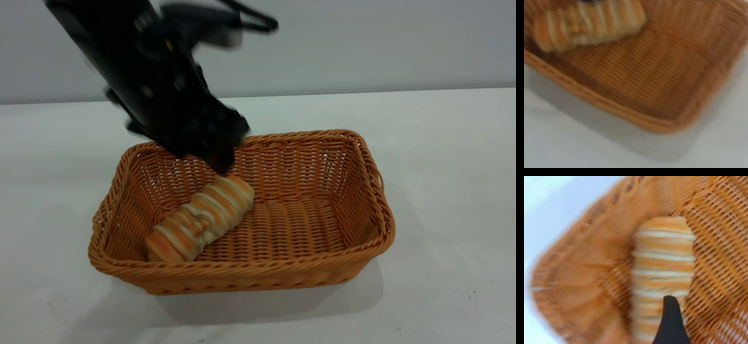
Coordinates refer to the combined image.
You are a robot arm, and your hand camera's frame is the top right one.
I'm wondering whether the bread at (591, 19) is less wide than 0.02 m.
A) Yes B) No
B
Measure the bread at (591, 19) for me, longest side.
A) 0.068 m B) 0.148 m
B
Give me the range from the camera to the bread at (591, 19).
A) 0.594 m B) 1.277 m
A
